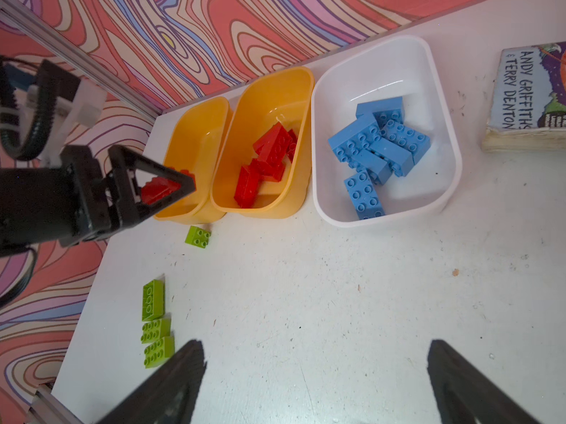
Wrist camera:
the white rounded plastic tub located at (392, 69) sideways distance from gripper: right 125 mm
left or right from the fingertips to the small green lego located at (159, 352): left
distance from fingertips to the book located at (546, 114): 326 mm
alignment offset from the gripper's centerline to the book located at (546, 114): right 246 mm, up 62 mm
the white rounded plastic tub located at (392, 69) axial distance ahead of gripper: 352 mm
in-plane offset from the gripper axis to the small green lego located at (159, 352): left 248 mm, down 280 mm
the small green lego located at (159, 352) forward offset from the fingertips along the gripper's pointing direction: 202 mm
